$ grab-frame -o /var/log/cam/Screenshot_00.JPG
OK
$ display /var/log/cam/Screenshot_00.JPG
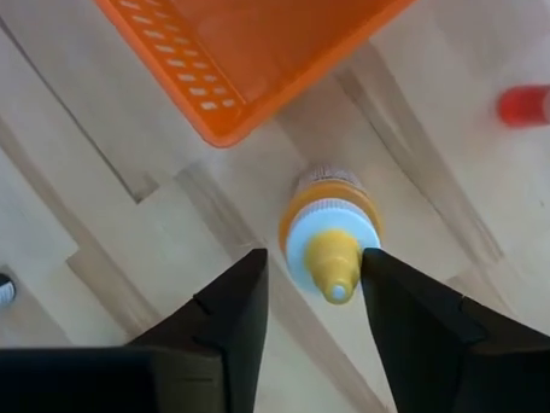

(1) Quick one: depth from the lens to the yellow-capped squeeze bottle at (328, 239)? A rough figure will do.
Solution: 11 centimeters
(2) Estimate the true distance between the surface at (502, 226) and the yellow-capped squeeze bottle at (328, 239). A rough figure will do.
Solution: 13 centimeters
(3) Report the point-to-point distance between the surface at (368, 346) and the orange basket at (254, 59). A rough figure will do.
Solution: 16 centimeters
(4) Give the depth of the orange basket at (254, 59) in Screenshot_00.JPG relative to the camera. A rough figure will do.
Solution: 19 centimeters
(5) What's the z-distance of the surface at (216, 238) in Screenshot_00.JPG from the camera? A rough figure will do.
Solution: 21 centimeters
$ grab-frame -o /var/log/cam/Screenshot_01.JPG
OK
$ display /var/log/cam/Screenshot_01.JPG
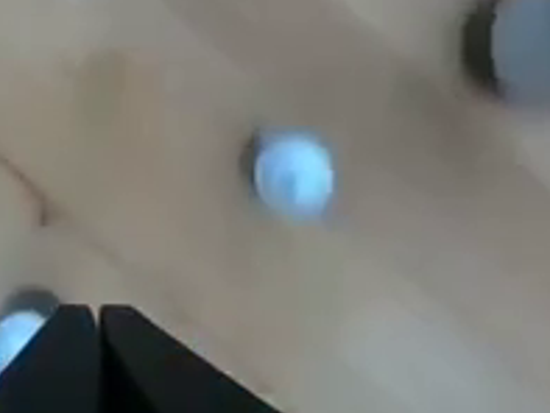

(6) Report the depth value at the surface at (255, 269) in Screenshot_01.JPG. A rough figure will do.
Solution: 26 centimeters
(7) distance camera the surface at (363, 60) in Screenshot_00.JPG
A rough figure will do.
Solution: 19 centimeters
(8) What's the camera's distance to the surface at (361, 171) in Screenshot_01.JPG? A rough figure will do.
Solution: 26 centimeters
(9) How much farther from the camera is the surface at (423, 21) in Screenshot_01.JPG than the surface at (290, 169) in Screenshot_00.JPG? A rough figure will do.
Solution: 5 centimeters
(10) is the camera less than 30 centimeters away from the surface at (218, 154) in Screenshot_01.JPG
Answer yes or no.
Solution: Yes
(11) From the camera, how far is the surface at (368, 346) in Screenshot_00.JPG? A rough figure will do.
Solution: 22 centimeters
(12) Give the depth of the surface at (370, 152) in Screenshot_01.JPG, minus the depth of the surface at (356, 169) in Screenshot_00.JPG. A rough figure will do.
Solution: 6 centimeters
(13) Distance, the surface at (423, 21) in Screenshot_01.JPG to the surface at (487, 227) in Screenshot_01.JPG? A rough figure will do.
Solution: 6 centimeters
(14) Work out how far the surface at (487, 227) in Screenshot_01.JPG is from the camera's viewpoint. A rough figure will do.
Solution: 26 centimeters
